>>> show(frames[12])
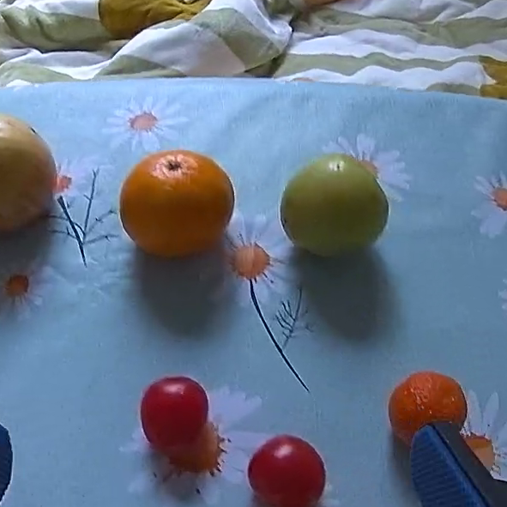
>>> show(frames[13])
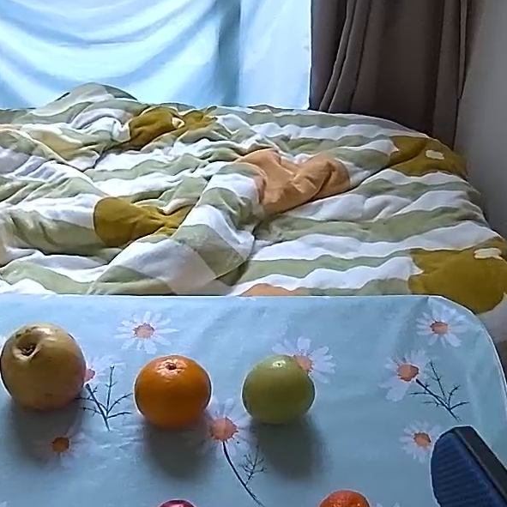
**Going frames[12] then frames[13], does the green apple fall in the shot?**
yes

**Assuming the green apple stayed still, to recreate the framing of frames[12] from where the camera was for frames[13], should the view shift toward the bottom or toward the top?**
toward the bottom

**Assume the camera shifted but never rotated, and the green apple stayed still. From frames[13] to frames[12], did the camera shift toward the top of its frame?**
no

